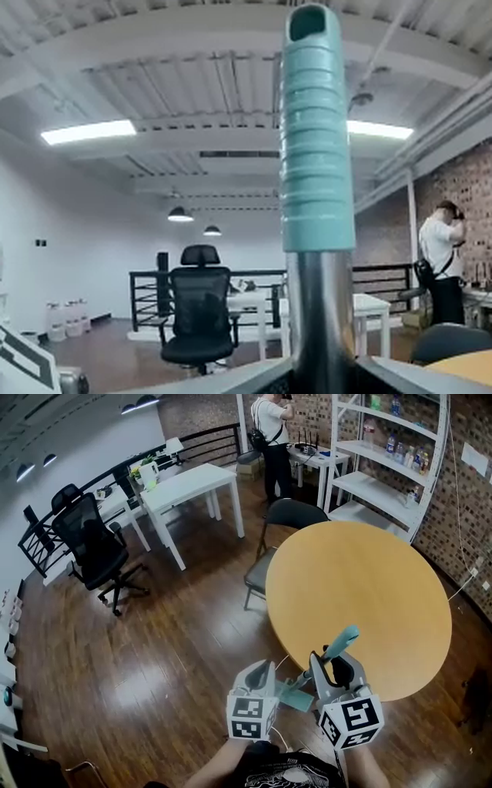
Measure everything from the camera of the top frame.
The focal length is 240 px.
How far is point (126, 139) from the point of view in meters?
3.87

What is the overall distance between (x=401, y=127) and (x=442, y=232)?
1.18m

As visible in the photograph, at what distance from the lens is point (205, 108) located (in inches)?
130.07

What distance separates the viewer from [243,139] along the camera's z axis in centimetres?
361.8

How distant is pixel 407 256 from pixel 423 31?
11.033 feet

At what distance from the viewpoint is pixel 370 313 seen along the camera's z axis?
56.07 inches

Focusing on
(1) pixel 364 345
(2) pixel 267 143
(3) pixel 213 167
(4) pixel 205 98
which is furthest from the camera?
(3) pixel 213 167

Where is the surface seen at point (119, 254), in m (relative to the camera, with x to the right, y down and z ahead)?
(-2.764, 1.132, 5.208)

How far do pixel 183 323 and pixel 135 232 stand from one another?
4297 millimetres

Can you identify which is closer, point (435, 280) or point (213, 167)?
point (435, 280)

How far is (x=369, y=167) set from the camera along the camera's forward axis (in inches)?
160.63

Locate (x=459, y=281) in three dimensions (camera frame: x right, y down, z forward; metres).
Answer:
(1.762, 0.681, 1.396)

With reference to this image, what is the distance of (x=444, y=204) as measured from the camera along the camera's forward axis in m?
1.64

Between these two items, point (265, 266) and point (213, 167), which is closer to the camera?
point (213, 167)

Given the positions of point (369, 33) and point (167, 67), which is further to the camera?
point (167, 67)

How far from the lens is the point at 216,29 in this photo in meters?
1.71

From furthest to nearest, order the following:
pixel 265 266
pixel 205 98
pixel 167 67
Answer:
pixel 265 266, pixel 205 98, pixel 167 67

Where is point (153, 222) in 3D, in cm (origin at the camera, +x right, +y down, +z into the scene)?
(-217.6, 55.8, 583.3)

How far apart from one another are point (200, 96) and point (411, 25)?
2.39 meters

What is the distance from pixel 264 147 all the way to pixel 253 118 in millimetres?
428

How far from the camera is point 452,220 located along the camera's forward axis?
1.57 metres

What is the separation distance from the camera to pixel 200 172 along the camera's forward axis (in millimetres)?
5464

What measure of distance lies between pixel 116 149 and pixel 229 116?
185.4 centimetres
